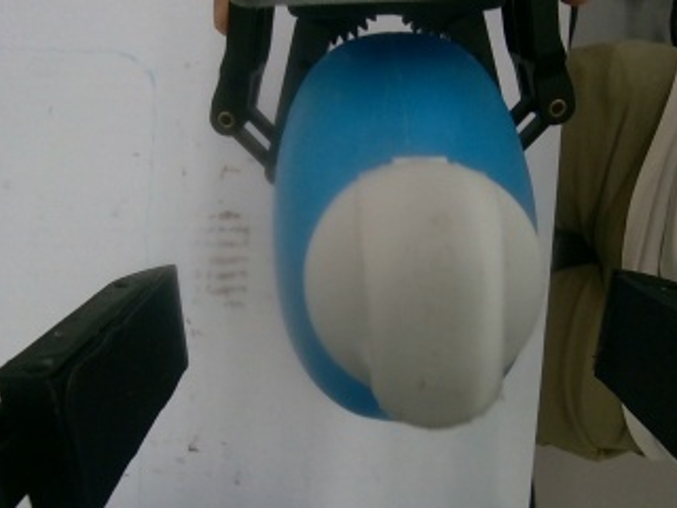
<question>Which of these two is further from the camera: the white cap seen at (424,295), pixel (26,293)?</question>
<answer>pixel (26,293)</answer>
